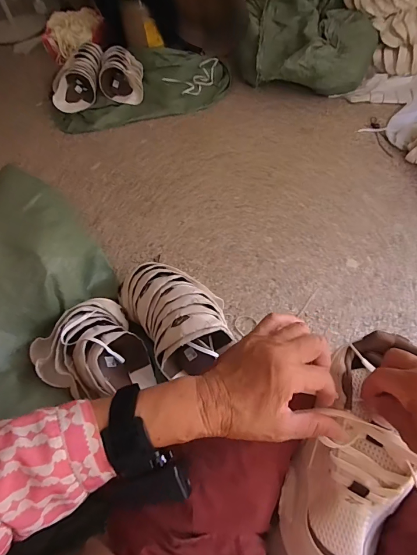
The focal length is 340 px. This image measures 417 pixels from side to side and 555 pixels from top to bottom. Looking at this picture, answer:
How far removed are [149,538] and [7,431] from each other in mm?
157

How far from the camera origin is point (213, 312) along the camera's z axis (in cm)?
74.6

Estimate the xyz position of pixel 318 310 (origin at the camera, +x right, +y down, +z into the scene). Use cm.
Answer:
(29.1, 8.7, 89.4)

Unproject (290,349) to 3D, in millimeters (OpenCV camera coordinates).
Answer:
(72, 64, 297)

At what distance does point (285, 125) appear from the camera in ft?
4.43

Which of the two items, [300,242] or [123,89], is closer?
[300,242]

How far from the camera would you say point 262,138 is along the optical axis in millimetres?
1311

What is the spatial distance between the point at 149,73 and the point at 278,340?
171.8 centimetres

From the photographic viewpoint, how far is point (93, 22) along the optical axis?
1.65 m

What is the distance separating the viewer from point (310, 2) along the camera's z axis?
1380 millimetres

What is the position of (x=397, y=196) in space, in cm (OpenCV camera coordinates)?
(61.6, -26.5, 109.8)

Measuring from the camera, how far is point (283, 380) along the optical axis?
0.892 ft

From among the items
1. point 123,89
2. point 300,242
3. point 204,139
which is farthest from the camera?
point 123,89

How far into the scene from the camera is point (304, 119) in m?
1.37

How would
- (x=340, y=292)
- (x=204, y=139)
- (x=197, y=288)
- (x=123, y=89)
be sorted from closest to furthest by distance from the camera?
1. (x=197, y=288)
2. (x=340, y=292)
3. (x=204, y=139)
4. (x=123, y=89)

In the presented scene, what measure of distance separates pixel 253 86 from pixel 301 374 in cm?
149.3

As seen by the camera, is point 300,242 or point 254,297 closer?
point 254,297

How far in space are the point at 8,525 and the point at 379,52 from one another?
181.7 centimetres

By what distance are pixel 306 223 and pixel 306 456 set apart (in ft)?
2.71

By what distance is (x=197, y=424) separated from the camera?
0.28 m

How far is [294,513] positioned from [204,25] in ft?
6.56

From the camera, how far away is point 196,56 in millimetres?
1576

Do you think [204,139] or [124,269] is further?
[204,139]
